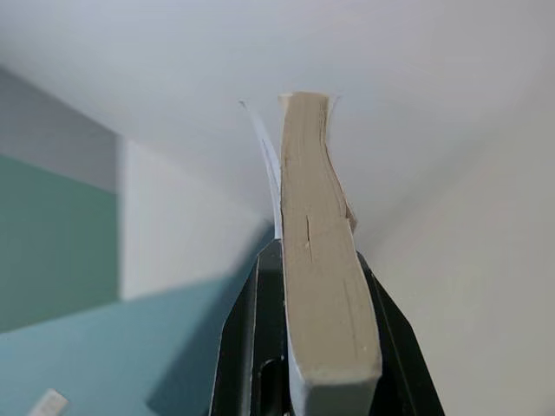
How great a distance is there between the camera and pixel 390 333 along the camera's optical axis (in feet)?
0.22

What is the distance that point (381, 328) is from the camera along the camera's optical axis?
0.07 meters

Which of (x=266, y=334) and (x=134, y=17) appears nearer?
(x=266, y=334)

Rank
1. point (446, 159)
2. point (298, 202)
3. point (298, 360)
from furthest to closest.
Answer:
point (446, 159) → point (298, 202) → point (298, 360)

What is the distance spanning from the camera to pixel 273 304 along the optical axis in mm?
68

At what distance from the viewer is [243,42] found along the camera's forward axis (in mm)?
841

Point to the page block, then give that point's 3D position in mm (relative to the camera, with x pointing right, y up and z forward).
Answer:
(323, 261), at (9, -12, 71)

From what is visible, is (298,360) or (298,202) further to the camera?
(298,202)

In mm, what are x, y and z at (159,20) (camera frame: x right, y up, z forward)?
(-291, 451, 866)

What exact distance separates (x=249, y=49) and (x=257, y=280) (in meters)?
0.86

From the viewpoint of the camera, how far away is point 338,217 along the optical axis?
80 millimetres

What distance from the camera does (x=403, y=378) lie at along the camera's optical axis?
2.36 inches

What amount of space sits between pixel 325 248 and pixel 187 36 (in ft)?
3.07

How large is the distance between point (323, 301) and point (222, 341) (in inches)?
0.79

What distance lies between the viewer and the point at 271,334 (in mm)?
63

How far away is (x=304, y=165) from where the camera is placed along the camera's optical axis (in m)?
0.10

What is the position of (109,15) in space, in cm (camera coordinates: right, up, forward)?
(-43.7, 48.8, 91.1)
